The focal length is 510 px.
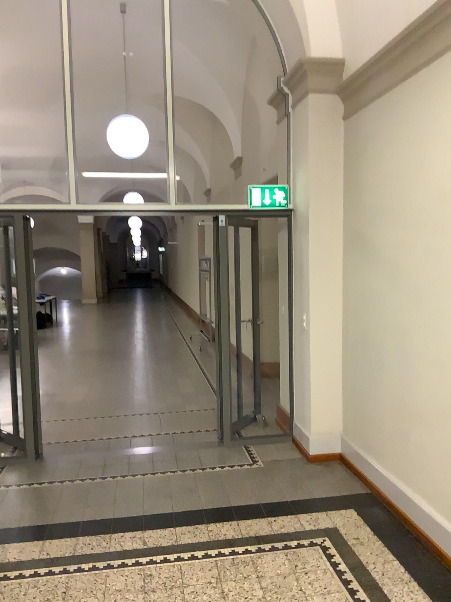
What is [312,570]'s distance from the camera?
2817 mm

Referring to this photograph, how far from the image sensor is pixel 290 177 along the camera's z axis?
4.39 m

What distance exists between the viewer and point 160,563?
2.91 meters

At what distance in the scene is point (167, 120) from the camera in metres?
4.40

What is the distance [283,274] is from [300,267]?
41cm

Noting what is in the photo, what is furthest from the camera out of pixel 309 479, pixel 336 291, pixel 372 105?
pixel 336 291

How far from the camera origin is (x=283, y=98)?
15.7ft

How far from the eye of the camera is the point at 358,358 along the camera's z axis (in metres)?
4.02

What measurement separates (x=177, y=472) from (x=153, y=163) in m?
2.63

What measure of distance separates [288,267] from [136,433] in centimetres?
216

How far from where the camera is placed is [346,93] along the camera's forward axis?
12.9 feet

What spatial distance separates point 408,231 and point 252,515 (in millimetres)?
2107

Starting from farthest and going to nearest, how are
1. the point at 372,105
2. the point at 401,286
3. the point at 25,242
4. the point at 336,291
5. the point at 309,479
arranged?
the point at 25,242 → the point at 336,291 → the point at 309,479 → the point at 372,105 → the point at 401,286

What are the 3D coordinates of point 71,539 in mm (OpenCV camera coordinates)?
(-944, 1462, 3142)

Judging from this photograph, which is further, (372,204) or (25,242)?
(25,242)

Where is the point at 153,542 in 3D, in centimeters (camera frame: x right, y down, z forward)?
(-44, 147, 312)

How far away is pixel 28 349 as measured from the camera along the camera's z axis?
468 cm

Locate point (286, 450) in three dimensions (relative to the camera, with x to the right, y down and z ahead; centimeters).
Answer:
(54, 133, 455)

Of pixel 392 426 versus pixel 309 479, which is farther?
pixel 309 479

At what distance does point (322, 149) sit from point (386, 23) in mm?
1032

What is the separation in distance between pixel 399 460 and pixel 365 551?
65cm

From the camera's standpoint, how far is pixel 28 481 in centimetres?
397

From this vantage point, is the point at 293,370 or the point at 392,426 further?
the point at 293,370
